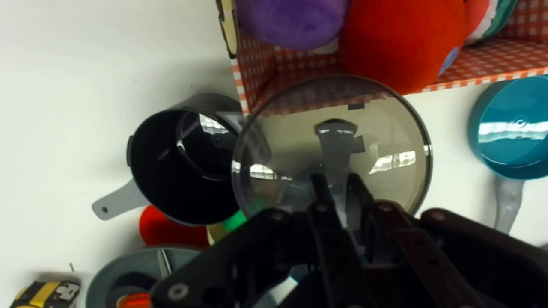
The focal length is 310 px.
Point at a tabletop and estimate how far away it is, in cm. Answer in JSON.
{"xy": [86, 77], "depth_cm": 33.7}
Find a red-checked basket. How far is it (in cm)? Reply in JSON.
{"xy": [483, 80], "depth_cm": 23.0}
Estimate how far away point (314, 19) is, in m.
0.20
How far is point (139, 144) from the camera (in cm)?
27.6
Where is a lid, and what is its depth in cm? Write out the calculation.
Location: (299, 141)
Endpoints: (236, 147), (430, 143)
Size in pixels = √((430 - 236)² + (147 - 143)²) = 194 px
Physical size ≈ 10.9 cm
Distance = focal length × physical size / size in pixels = 310 × 10.9 / 194 = 17.4 cm
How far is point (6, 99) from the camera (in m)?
0.35
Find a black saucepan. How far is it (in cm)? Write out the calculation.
Location: (167, 171)
Endpoints: (165, 215), (169, 108)
Size in pixels = √((169 - 165)² + (215 - 108)²) = 107 px
Physical size ≈ 10.2 cm
Distance = focal length × physical size / size in pixels = 310 × 10.2 / 107 = 29.6 cm
